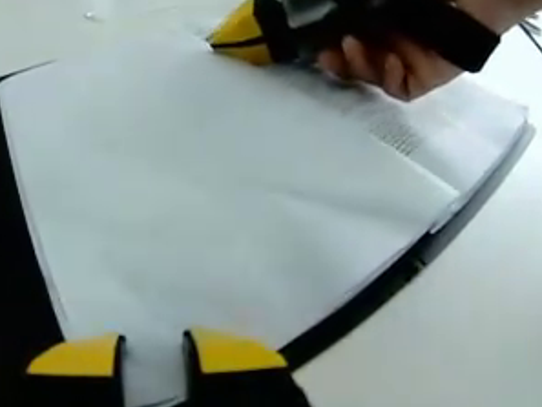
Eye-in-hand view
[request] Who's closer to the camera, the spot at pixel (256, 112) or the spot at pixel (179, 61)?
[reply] The spot at pixel (256, 112).
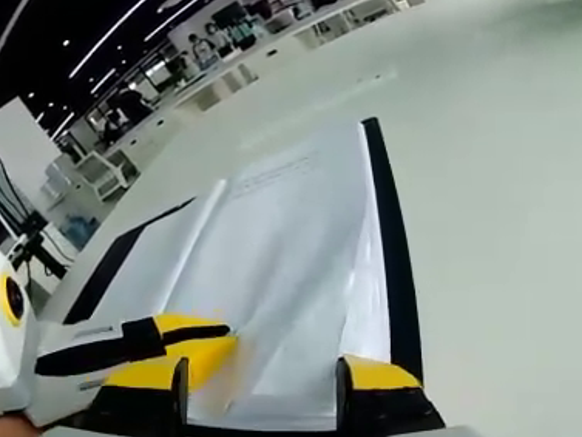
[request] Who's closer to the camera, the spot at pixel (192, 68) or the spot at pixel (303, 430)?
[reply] The spot at pixel (303, 430).
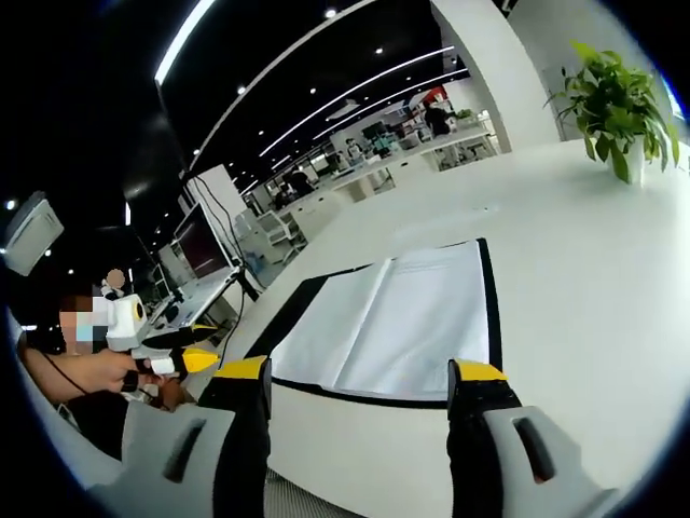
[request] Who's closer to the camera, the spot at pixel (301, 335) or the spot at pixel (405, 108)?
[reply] The spot at pixel (301, 335).
